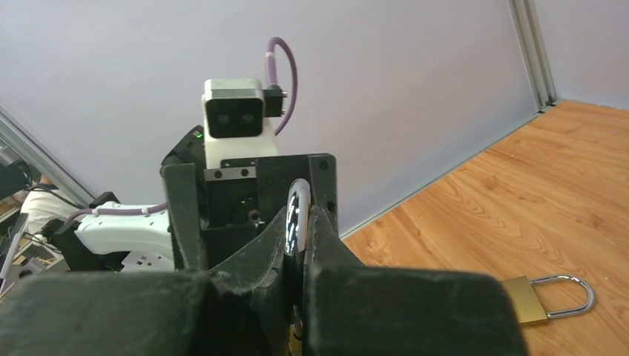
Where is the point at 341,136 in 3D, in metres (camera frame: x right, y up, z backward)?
(0.071, 0.093, -0.743)

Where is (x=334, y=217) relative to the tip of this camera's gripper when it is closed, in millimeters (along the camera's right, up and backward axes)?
(23, -12, -81)

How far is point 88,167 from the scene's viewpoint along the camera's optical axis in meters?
0.683

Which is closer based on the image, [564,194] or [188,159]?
[188,159]

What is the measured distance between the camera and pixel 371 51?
68.2 centimetres

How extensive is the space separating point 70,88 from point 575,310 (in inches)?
35.34

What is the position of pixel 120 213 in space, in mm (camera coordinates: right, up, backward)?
(-257, -51, -425)

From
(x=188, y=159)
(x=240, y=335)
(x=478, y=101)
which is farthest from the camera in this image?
(x=478, y=101)

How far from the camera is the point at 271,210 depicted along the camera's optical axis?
0.240 metres

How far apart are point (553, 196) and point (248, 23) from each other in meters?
0.637

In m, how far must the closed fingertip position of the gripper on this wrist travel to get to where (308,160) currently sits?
0.098

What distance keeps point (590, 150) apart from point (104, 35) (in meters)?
0.917

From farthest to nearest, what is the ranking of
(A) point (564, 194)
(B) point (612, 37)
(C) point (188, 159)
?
(B) point (612, 37)
(A) point (564, 194)
(C) point (188, 159)

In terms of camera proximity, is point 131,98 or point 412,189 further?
point 412,189

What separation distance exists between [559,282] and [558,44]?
0.524 m

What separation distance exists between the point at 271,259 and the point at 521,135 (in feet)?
2.554

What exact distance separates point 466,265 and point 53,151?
82.9 centimetres

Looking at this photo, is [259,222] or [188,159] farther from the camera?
[188,159]

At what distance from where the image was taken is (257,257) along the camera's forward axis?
0.283 ft

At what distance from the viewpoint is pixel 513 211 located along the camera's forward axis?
55.0cm

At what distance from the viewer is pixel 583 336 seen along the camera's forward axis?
0.364 m

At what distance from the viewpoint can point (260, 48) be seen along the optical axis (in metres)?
0.648

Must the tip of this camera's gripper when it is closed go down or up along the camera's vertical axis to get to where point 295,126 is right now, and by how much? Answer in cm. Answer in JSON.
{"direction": "up", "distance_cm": 13.0}

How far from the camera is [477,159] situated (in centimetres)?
71.1

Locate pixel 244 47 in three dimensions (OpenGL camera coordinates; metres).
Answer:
(-0.135, 0.261, -0.642)

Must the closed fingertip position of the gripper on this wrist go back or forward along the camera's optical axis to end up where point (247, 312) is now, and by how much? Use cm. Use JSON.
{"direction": "back", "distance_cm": 10.0}

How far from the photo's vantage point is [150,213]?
41.3 cm
